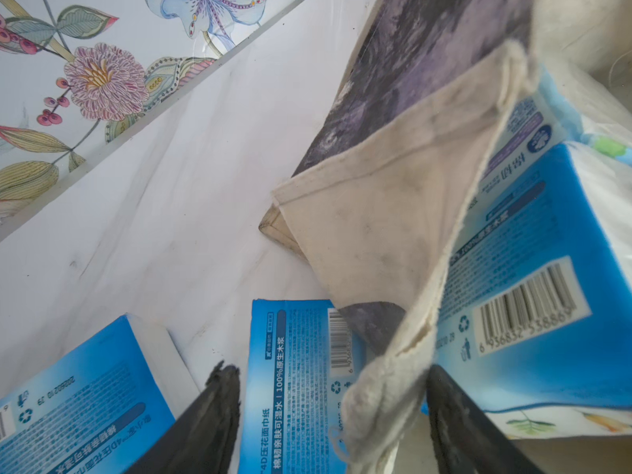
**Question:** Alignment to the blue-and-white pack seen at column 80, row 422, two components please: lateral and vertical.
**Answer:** 166 millimeters to the left, 95 millimeters down.

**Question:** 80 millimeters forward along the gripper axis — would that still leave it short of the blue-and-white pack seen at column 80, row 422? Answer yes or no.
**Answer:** No.

